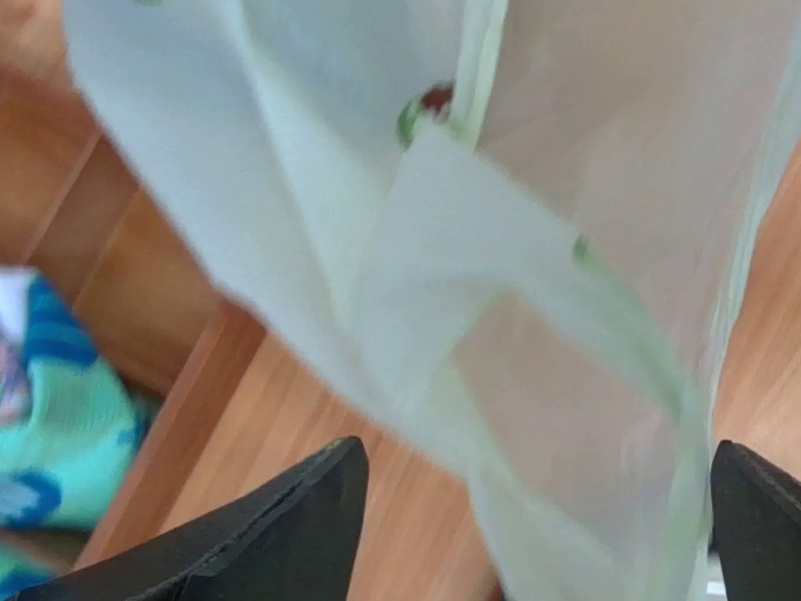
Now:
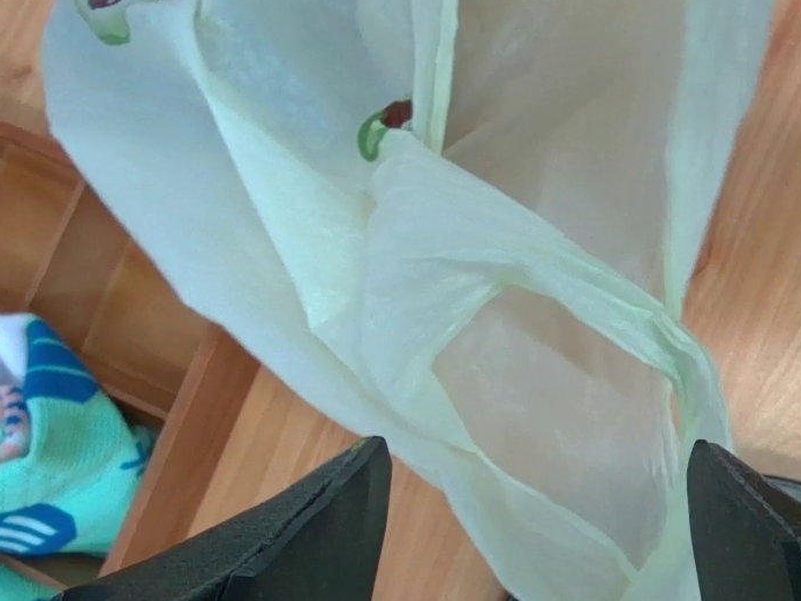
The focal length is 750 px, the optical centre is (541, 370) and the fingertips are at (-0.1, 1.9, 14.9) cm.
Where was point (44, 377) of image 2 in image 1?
[46, 339]
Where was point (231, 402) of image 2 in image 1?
[229, 381]
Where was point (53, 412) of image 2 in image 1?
[55, 377]
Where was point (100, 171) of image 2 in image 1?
[128, 130]
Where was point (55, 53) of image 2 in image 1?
[82, 2]
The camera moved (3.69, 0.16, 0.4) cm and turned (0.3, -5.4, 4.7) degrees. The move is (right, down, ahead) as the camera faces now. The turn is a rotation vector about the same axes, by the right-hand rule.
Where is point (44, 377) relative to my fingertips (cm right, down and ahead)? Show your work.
Same point in image 1: (46, 339)
Lens distortion: small
Without the rotation = (46, 339) rotated by (-0.3, 5.4, -4.7) degrees = (141, 380)
Shift in x = 141 - 44 = 97 px
Pixels from centre = 141 - 541 = -400 px
Depth = (focal length * move right - pixels from centre * move ahead) / shift = (750 * 3.69 - (-400) * 0.4) / 97 = (2767.5 - (-160)) / 97 = 2927.5 / 97 = 30.2 cm
Right of the camera: about -20.3 cm
Down from the camera: about 0.3 cm
From the fingertips = (right, down, depth) - fingertips = (-20.3, 0.3, 30.2) - (-0.1, 1.9, 14.9) = (-20.2, -1.6, 15.3) cm
Would the fingertips close on that exact spot? no
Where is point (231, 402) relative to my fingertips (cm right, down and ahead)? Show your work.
Same point in image 1: (229, 381)
Lens distortion: small
Without the rotation = (229, 381) rotated by (-0.3, 5.4, -4.7) degrees = (311, 406)
Shift in x = 311 - 231 = 80 px
Pixels from centre = 311 - 541 = -230 px
Depth = (focal length * move right - pixels from centre * move ahead) / shift = (750 * 3.69 - (-230) * 0.4) / 80 = (2767.5 - (-92)) / 80 = 2859.5 / 80 = 35.7 cm
Right of the camera = (x - centre x) * depth / focal length = (231 - 541) * 35.7 / 750 = -14.8 cm
Down from the camera = (y - centre y) * depth / focal length = (402 - 370) * 35.7 / 750 = 1.5 cm
From the fingertips = (right, down, depth) - fingertips = (-14.8, 1.5, 35.7) - (-0.1, 1.9, 14.9) = (-14.7, -0.4, 20.8) cm
Would the fingertips close on that exact spot? no
